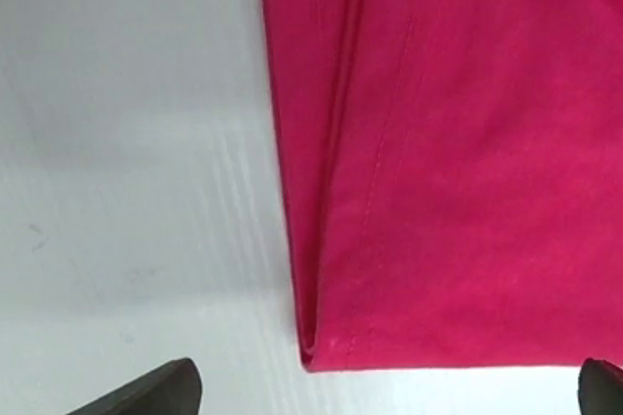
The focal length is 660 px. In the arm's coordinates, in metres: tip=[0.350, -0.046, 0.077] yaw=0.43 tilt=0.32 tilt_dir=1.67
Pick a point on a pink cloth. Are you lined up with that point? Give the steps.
Pink cloth: pixel (607, 124)
Spot straight below the gripper: (366, 247)
Error right in the picture ≈ 0.070 m
Error up in the picture ≈ 0.035 m
Picture right, in the arm's axes = (cos(yaw), sin(yaw)) = (cos(0.43), sin(0.43)) = (0.909, 0.417)
Picture up, in the arm's axes = (-sin(yaw), cos(yaw)) = (-0.417, 0.909)
Move = error right × picture right + error up × picture up = 0.070 × (0.909, 0.417) + 0.035 × (-0.417, 0.909) = (0.049, 0.061) m
Goal = tip + move = (0.350, -0.046) + (0.049, 0.061) = (0.399, 0.015) m
Length of the move = √(0.049² + 0.061²) = 0.078 m
Lined up (within 0.02 m)? 0.078 ≥ 0.02, so no
